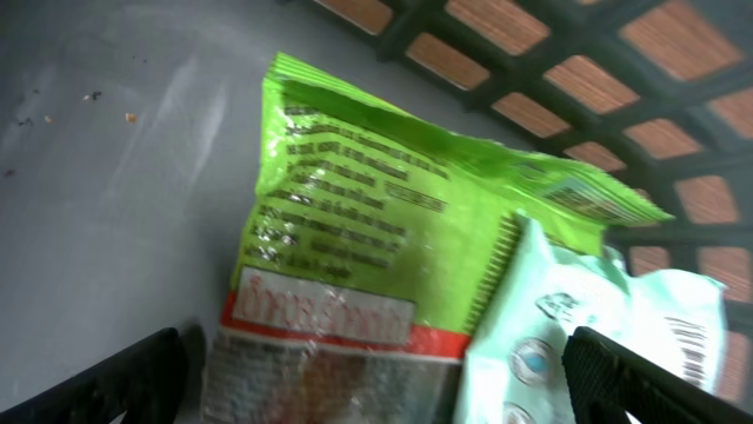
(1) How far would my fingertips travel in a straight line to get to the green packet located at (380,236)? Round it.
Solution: Around 0.03 metres to the green packet located at (380,236).
